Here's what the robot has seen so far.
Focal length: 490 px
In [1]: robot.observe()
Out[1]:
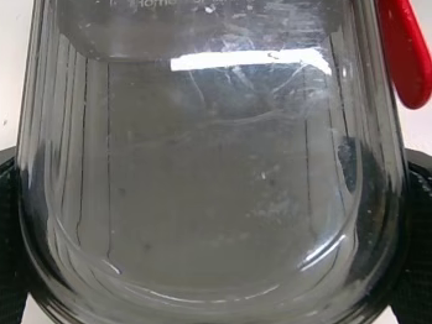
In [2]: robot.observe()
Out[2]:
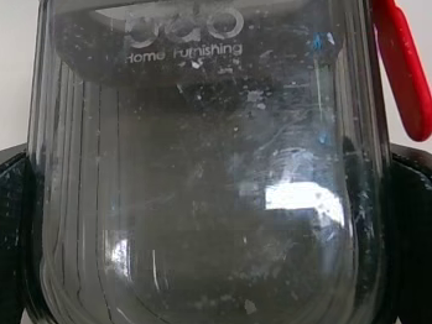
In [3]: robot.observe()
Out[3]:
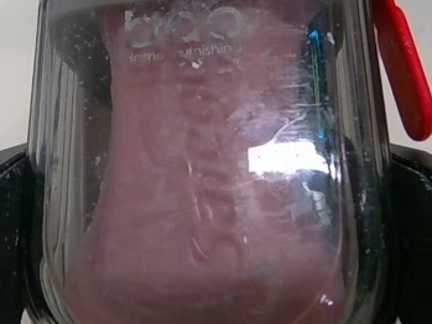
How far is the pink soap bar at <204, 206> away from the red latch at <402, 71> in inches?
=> ~1.9 inches.
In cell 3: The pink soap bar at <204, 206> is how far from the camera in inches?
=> ~2.9 inches.
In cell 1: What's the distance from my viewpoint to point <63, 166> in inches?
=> ~3.0 inches.
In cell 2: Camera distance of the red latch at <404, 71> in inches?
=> ~3.6 inches.
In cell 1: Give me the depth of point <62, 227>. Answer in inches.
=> ~2.9 inches.
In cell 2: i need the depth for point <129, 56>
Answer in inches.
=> ~3.4 inches.
